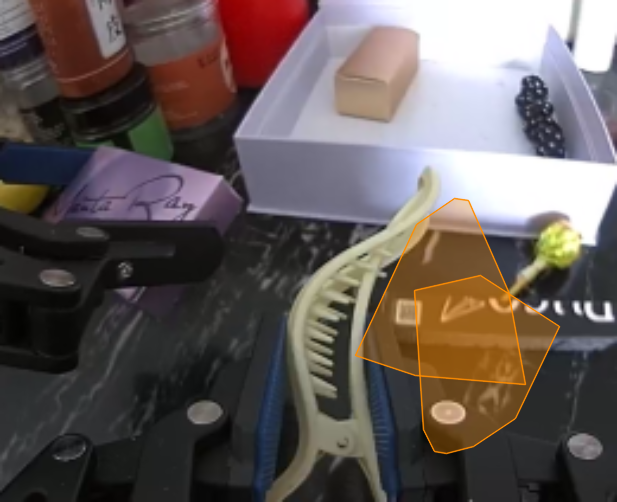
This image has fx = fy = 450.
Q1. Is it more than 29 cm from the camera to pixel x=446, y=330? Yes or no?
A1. no

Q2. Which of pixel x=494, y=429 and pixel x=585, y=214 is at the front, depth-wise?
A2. pixel x=494, y=429

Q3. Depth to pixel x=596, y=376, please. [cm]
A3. 18.8 cm

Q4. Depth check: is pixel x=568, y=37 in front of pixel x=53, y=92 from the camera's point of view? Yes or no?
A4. no

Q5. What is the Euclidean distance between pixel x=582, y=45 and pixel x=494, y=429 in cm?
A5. 45.3 cm

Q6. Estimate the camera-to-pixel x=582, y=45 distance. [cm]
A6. 36.7 cm

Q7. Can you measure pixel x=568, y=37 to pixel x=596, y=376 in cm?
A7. 39.4 cm

